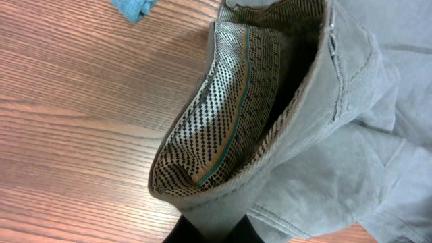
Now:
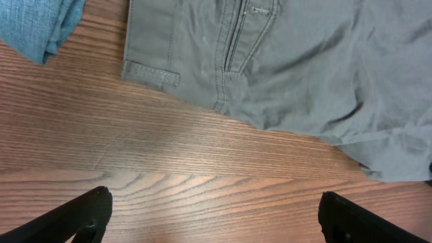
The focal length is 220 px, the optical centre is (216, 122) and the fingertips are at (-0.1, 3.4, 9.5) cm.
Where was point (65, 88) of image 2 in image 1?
[146, 49]
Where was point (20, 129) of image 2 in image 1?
[105, 83]
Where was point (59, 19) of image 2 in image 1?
out of view
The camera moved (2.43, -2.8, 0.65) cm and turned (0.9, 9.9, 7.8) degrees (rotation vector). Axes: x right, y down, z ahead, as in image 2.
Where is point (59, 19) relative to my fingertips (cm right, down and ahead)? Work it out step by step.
Same point in image 1: out of view, so can't triangulate
Depth ≈ 16.5 cm
Right of the camera ≈ -12.0 cm
Down from the camera ≈ -7.8 cm
From the fingertips = (right, down, depth) - fingertips = (-12.0, -7.8, 16.5) - (-0.1, 3.4, 9.5) = (-11.9, -11.2, 7.0) cm
Would the fingertips close on that exact spot? no
